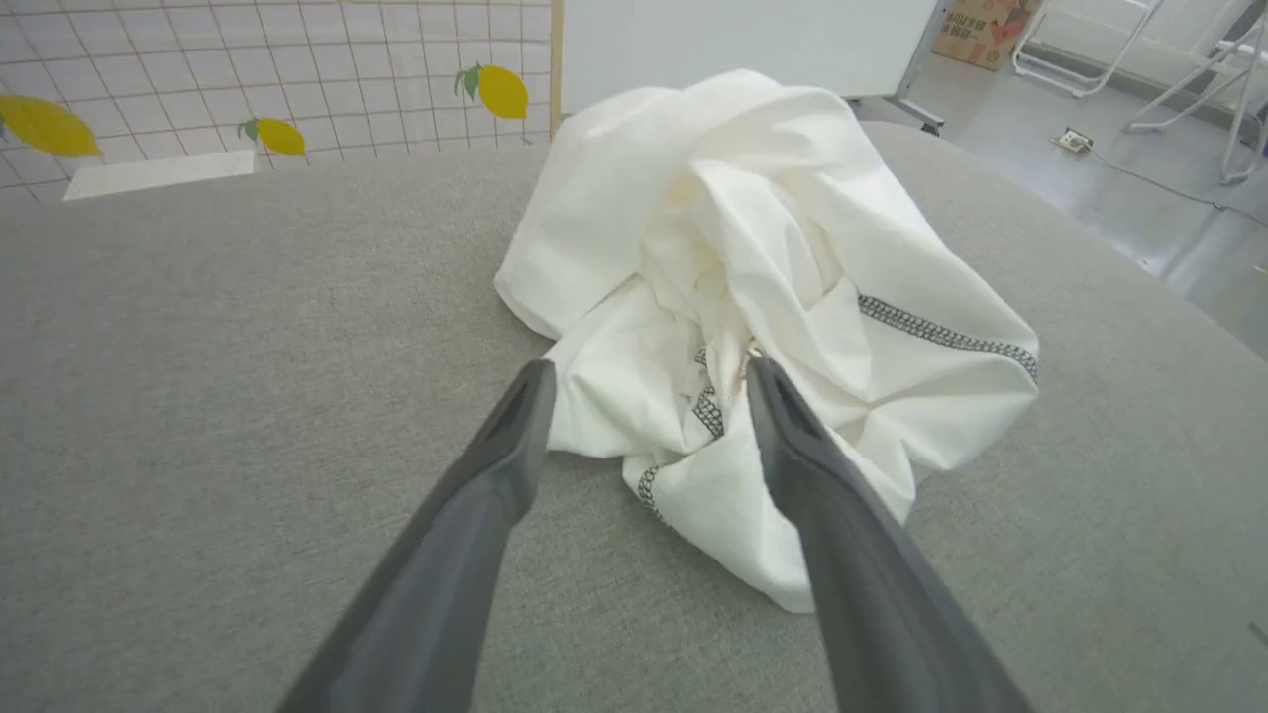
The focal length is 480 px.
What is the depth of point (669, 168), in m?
0.161
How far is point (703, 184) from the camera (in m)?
0.152
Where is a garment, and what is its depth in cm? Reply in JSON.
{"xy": [753, 288], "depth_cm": 15.8}
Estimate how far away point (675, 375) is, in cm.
17.9
